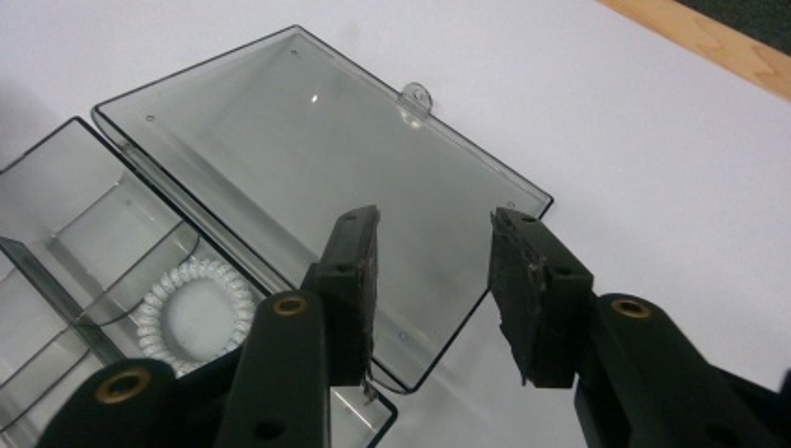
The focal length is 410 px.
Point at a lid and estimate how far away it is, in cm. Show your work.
Location: (308, 159)
Endpoints: (254, 249), (394, 91)
Size in pixels = √((394 - 254)² + (249 - 91)²) = 211 px
Real size ≈ 11.6 cm
Distance = focal length · real size / size in pixels = 410 · 11.6 / 211 = 22.5 cm
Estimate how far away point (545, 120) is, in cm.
22.6
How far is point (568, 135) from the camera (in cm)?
22.3
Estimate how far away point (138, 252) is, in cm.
19.7
